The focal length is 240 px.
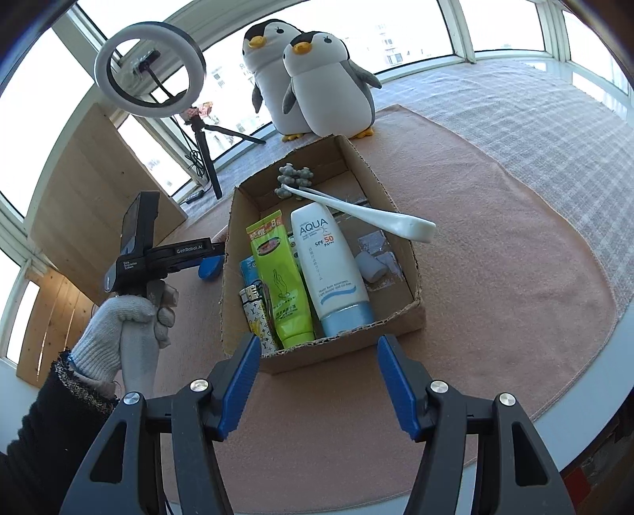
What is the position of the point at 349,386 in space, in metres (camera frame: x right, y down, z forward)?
(0.027, 0.096, 0.195)

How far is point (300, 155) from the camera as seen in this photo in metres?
0.31

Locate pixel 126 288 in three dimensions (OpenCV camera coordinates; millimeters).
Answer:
(-210, 15, 208)

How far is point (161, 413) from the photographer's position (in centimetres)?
6.2

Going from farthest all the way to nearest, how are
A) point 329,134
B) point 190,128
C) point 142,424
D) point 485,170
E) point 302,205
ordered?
1. point 190,128
2. point 329,134
3. point 302,205
4. point 485,170
5. point 142,424

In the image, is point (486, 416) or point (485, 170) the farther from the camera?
point (485, 170)

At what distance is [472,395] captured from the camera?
0.15 m

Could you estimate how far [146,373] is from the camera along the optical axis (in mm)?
202

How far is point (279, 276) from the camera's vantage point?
23.0 cm

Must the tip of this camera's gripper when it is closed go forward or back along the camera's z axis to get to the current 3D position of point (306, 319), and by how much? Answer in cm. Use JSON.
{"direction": "forward", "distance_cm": 7.8}

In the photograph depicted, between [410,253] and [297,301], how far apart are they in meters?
0.10

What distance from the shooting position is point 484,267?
190 mm

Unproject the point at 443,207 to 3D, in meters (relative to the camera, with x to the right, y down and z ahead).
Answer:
(0.139, -0.075, 0.240)

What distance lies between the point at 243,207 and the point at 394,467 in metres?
0.35

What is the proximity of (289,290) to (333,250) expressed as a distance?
54 millimetres

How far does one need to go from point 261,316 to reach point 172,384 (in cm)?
20.4

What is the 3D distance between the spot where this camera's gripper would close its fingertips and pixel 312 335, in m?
0.08

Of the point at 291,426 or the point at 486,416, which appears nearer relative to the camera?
the point at 486,416

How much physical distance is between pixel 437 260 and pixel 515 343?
0.358 ft

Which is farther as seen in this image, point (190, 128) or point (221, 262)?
point (190, 128)

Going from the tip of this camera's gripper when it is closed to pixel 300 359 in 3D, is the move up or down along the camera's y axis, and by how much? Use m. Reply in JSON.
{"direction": "down", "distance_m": 0.031}

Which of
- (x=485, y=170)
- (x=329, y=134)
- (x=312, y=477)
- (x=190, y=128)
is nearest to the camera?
(x=312, y=477)

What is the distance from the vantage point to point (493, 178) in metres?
0.23

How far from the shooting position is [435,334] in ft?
0.61

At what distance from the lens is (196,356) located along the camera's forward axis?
288mm

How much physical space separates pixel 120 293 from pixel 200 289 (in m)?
0.15

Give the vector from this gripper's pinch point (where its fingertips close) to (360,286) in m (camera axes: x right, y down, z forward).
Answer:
(0.034, -0.027, 0.070)
